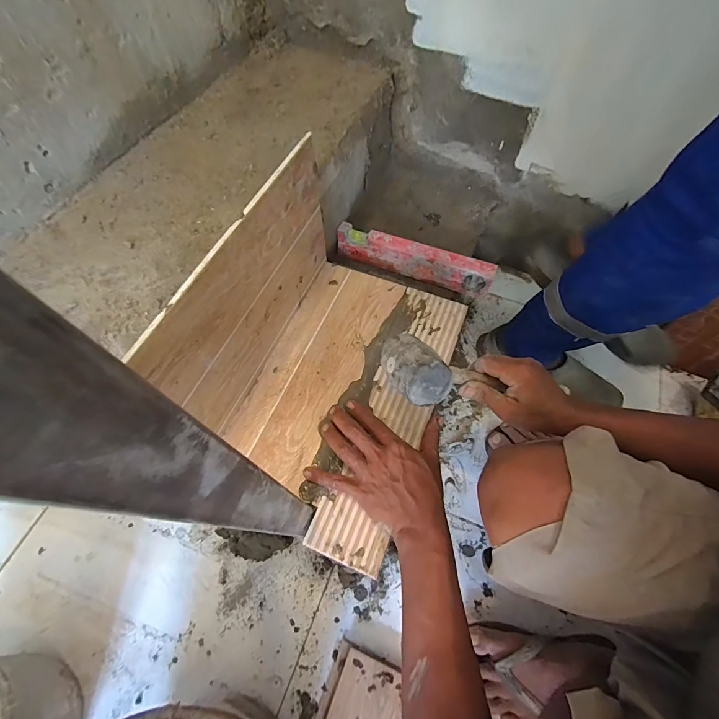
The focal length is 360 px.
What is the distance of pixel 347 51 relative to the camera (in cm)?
64.1

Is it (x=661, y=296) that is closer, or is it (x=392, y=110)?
(x=661, y=296)

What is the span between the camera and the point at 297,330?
0.540 metres

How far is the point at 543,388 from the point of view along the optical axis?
42.0 cm

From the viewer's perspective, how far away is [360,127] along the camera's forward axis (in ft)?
1.894

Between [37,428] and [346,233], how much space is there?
24.54 inches

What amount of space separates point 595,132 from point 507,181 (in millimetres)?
152

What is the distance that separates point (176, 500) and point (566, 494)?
266 millimetres

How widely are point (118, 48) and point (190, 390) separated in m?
0.453

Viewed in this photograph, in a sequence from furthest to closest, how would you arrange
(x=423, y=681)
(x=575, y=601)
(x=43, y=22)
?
(x=43, y=22), (x=423, y=681), (x=575, y=601)

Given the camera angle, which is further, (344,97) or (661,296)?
(344,97)

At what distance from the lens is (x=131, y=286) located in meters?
0.395

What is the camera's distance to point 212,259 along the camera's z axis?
1.088ft

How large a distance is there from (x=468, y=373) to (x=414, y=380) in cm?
11.3

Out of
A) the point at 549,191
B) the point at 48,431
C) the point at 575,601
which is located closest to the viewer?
the point at 48,431

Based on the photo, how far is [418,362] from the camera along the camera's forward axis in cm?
37.9

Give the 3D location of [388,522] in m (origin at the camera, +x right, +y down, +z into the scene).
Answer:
(0.033, 0.182, 0.397)

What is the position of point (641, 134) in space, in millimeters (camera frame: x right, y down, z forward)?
(449, -359, 570)

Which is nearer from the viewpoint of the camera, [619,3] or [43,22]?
[43,22]

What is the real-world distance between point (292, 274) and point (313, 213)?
0.295ft

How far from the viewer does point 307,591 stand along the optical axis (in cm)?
57.6

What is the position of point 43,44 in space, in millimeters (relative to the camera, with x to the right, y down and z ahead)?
(-337, -336, 382)

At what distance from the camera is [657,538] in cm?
26.4
